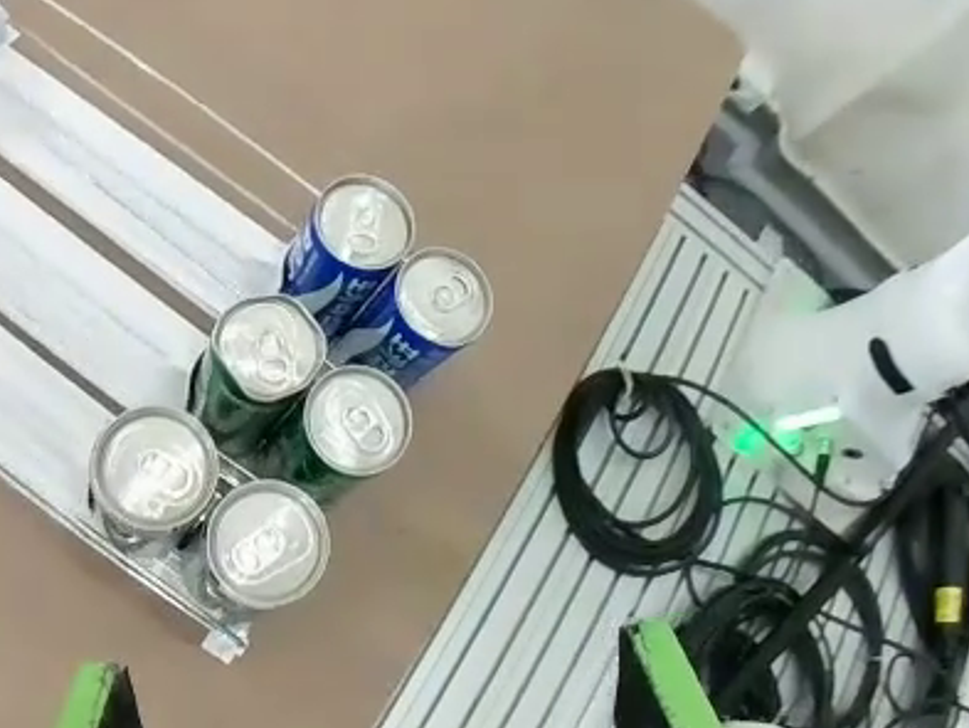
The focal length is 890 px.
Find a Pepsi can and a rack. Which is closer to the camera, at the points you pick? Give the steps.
Pepsi can: at (430, 312), depth ~ 43.1 cm
Rack: at (28, 255), depth ~ 50.7 cm
Compare the depths: 43.1 < 50.7
Closer: Pepsi can
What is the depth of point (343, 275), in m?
0.434
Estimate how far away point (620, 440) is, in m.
0.766
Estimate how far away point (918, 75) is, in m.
1.517
